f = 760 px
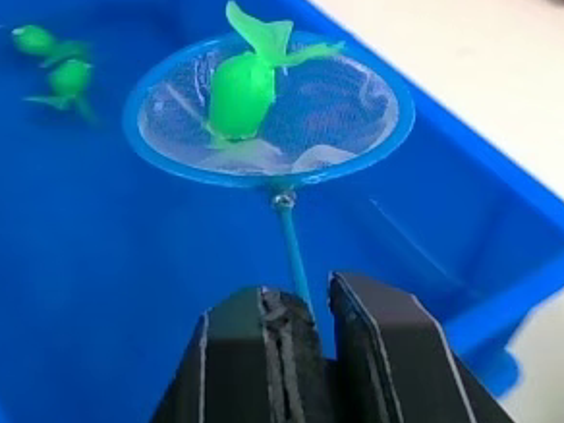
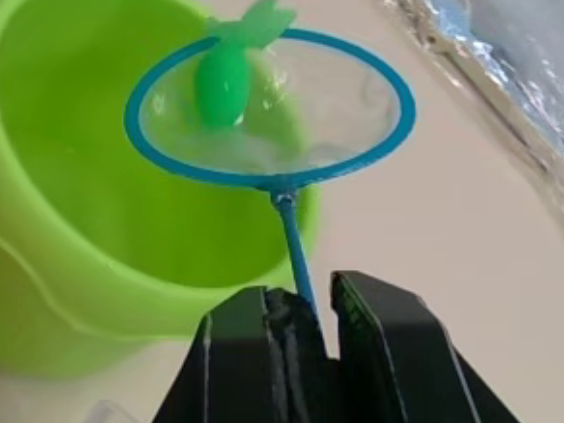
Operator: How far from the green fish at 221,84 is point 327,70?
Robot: 3.2 cm
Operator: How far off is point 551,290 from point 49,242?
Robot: 41.9 cm
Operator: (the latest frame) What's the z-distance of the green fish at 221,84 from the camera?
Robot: 20.6 cm
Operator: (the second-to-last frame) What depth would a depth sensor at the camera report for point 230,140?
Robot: 19.9 cm
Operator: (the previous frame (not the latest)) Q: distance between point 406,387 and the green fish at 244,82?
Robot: 14.5 cm
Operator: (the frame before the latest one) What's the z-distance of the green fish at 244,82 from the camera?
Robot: 20.1 cm
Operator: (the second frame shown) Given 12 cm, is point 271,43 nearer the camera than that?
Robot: no
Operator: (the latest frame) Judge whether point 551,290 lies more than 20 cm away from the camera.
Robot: yes
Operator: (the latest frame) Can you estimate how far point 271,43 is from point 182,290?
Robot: 7.3 cm
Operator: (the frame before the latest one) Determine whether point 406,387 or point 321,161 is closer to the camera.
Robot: point 406,387
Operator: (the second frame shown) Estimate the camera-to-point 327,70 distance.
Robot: 21.7 cm
